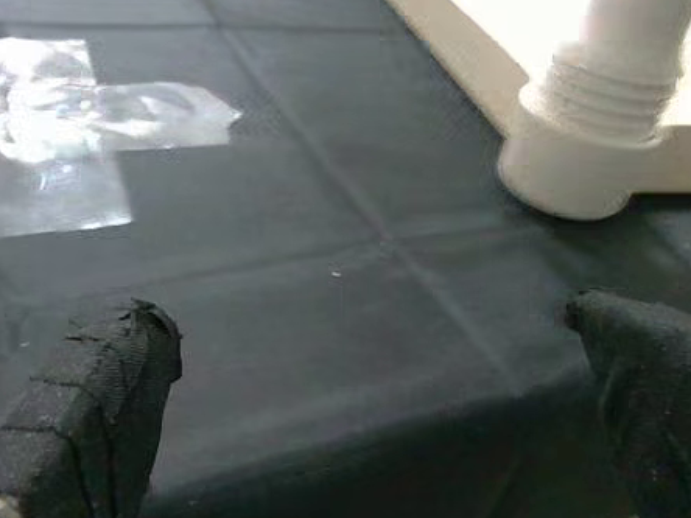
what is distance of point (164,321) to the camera Approx. 9.3 centimetres.
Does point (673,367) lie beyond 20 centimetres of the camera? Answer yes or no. No.
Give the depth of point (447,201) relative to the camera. Approx. 24.4 centimetres.
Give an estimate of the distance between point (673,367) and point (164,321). Approx. 6.9 centimetres.
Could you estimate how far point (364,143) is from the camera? Approx. 26.7 centimetres.
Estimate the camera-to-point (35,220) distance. Approx. 19.1 centimetres.
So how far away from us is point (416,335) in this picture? Approx. 18.5 centimetres.
